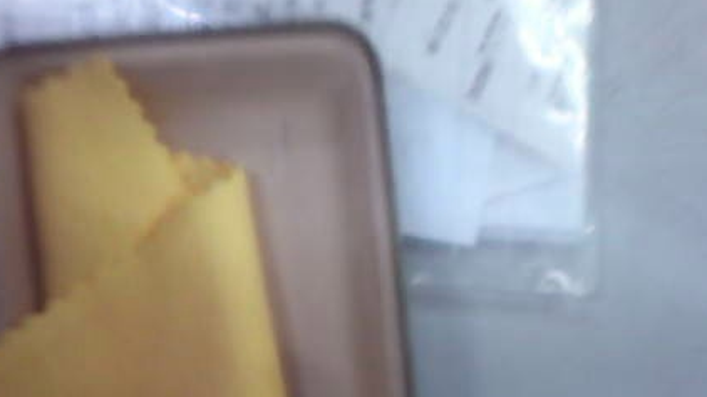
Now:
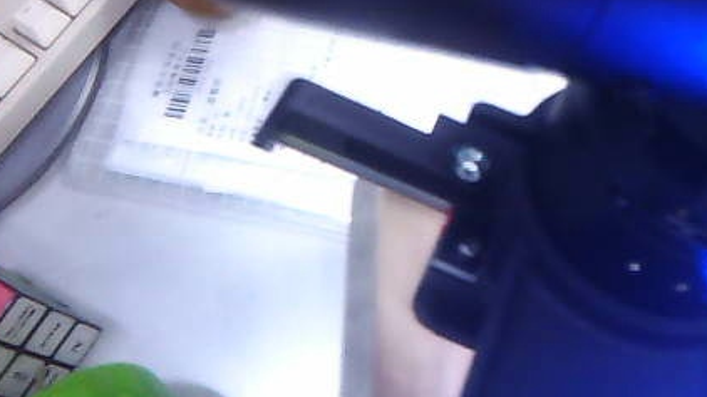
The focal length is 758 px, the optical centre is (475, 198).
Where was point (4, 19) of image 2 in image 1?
out of view
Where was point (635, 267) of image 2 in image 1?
out of view
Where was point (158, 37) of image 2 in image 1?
out of view
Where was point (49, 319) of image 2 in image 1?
out of view
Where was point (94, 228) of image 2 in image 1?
out of view
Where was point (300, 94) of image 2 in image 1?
moved
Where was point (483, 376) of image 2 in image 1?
moved
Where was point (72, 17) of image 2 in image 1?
out of view
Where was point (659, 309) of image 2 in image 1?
out of view
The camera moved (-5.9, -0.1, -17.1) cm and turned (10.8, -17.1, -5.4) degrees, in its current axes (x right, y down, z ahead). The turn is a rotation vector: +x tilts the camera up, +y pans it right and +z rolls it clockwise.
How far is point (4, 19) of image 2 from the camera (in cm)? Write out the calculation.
Match in image 1: out of view, so can't triangulate
Depth by eye ≈ 34.5 cm
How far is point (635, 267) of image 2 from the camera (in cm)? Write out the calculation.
Match in image 1: out of view, so can't triangulate
Depth by eye ≈ 14.4 cm
